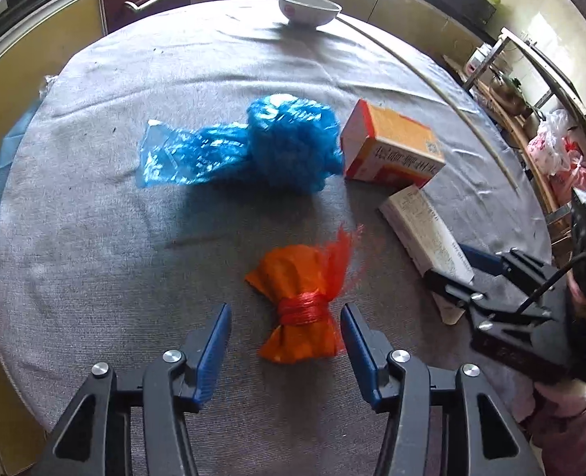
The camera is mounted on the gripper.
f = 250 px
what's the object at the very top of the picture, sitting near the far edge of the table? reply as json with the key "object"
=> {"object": "bowl"}
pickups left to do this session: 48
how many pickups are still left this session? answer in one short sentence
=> there are 48 pickups left this session.
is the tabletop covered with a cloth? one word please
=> yes
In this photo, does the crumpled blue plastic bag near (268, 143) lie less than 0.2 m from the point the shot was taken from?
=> yes
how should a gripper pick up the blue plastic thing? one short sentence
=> grip it gently around the thick bunched part so the thin plastic doesn't tear.
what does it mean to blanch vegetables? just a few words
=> boil briefly, then chill in ice water
